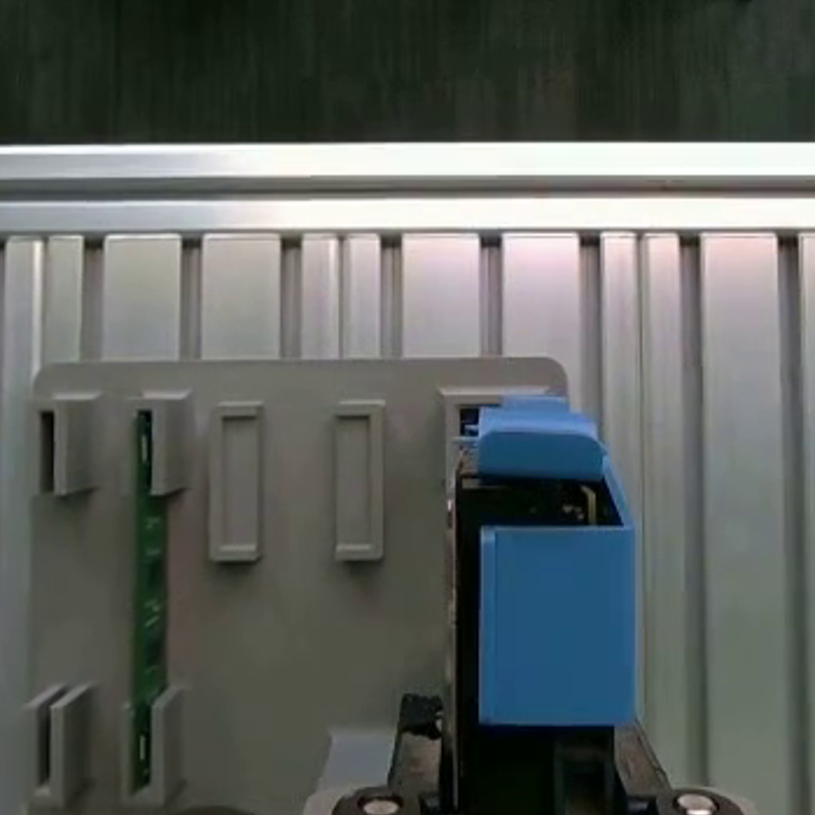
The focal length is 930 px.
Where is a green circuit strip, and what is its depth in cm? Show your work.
Location: (150, 533)
Edges: (149, 414), (149, 783)
Span in the image = 783 - 414 = 369 px
Physical span: about 13.3 cm
Distance = focal length * physical span / span in the image = 930 * 13.3 / 369 = 33.5 cm
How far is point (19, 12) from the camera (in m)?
1.211
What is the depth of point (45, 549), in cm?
35.3
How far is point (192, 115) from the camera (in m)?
1.203
